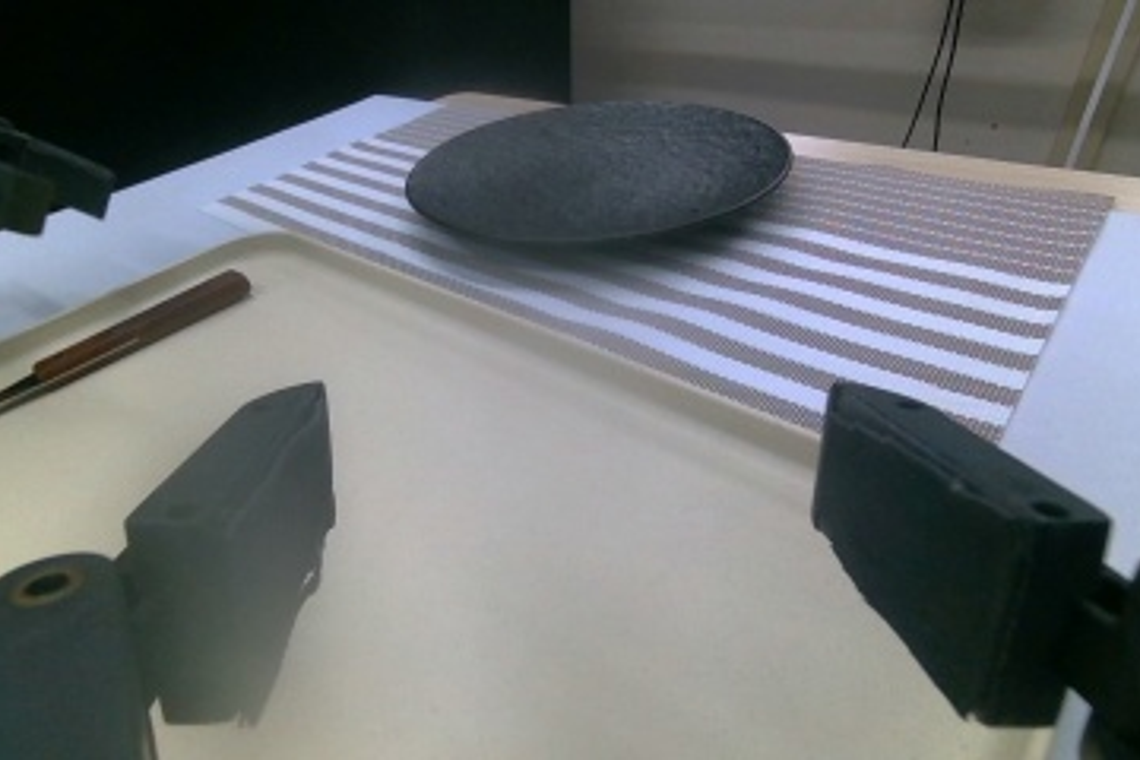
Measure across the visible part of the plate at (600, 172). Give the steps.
Actual size ~ 20.0 cm
Edge pixels: (406, 190), (791, 155)
Size in the image = sqrt((791 - 406)**2 + (190 - 155)**2) = 387 px
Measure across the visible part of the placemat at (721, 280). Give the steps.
Actual size ~ 45.1 cm
Edge pixels: (210, 209), (1051, 326)
Size in the image = sqrt((1051 - 210)**2 + (326 - 209)**2) = 849 px
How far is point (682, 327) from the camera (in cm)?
27.6
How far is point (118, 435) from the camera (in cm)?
26.0
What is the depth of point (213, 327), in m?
0.318
